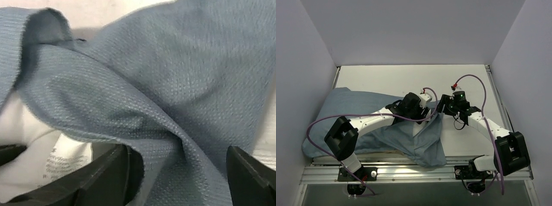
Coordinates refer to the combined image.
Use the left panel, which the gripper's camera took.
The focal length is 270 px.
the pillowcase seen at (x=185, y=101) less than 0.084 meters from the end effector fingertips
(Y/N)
Y

